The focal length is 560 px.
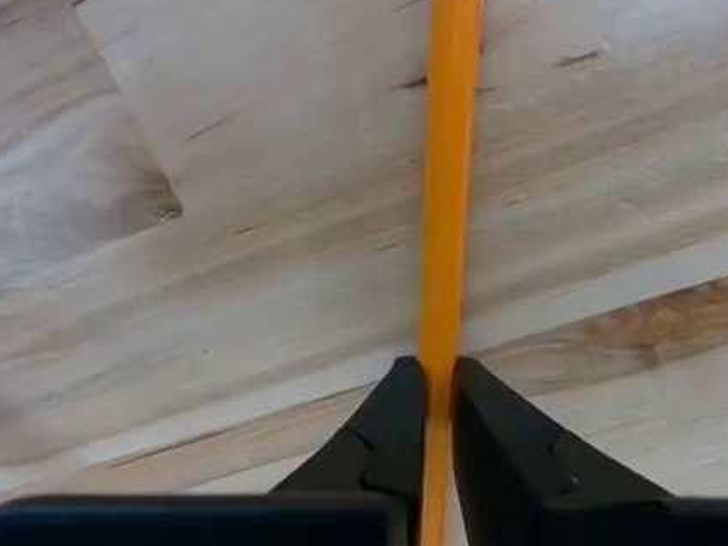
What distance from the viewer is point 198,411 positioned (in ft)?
0.383

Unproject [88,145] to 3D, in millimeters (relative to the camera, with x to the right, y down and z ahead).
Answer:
(-46, -22, 97)

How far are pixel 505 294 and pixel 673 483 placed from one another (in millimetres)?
61

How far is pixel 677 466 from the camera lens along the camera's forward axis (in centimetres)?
11.4

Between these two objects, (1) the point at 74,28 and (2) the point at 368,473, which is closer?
(2) the point at 368,473

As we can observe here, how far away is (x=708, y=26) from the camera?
81 millimetres

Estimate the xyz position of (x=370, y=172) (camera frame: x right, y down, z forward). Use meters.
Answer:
(0.001, -0.017, 0.094)

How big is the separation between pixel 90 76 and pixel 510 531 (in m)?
0.092

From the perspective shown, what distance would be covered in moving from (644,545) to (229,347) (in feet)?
0.287

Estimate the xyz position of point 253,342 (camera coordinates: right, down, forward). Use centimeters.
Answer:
(-2.1, 1.4, 10.9)

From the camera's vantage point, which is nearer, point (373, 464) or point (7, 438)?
point (373, 464)

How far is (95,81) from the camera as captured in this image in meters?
0.093

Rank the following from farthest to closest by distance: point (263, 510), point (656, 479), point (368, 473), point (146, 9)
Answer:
1. point (656, 479)
2. point (146, 9)
3. point (368, 473)
4. point (263, 510)

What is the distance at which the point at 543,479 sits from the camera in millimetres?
60

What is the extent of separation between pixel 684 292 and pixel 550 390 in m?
0.031

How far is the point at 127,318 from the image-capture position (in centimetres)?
10.9

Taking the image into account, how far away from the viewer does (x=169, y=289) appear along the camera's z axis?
106 mm

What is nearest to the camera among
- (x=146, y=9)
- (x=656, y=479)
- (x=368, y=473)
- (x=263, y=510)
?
(x=263, y=510)

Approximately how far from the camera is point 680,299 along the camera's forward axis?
0.324 feet

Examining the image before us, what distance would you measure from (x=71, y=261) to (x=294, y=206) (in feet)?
0.143

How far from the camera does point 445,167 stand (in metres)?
0.089

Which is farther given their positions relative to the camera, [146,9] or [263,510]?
[146,9]
